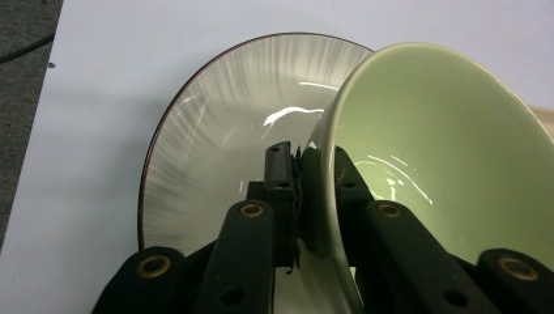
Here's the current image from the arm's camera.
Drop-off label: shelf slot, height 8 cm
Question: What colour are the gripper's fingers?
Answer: Black

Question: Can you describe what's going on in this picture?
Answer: A black gripper is pinching the rim of a glossy light green bowl. A pale plate with streaks around its edge and a dark rim sits on a white surface beneath. A bit of dark grey floor shows at the left.

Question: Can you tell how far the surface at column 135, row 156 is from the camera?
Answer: 125 millimetres

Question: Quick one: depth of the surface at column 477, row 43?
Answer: 276 millimetres

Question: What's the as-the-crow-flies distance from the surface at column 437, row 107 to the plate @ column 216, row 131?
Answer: 125 millimetres

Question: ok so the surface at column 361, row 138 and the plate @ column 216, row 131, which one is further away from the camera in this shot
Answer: the surface at column 361, row 138

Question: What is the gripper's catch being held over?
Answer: A pale plate

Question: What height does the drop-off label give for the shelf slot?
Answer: 8 cm

